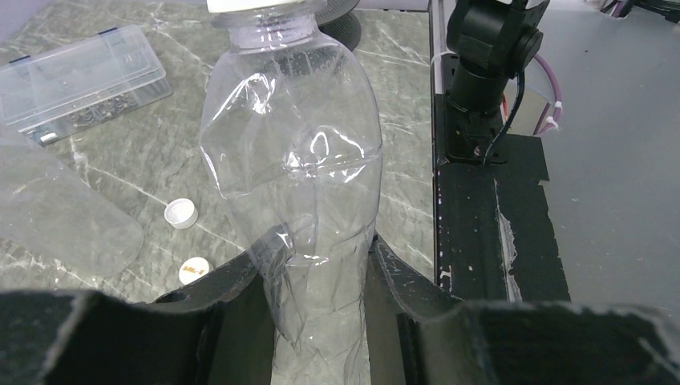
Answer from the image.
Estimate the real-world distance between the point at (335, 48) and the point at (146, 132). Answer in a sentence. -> The Euclidean distance from the point at (335, 48) to the point at (146, 132) measures 43.5 centimeters.
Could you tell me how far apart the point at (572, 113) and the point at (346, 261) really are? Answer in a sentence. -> Taking depth into account, the point at (572, 113) and the point at (346, 261) are 45.9 centimeters apart.
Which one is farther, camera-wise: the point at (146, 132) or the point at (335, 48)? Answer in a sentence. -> Of the point at (146, 132) and the point at (335, 48), the more remote from the camera is the point at (146, 132).
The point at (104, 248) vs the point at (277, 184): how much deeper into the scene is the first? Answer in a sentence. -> With the point at (277, 184) set to zero depth, the point at (104, 248) sits at 21.6 centimeters.
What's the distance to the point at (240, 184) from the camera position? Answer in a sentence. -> The camera's distance to the point at (240, 184) comes out to 9.4 centimeters.
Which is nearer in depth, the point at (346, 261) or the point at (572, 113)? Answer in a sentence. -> In the depth comparison of the point at (346, 261) and the point at (572, 113), the closer one is the point at (346, 261).
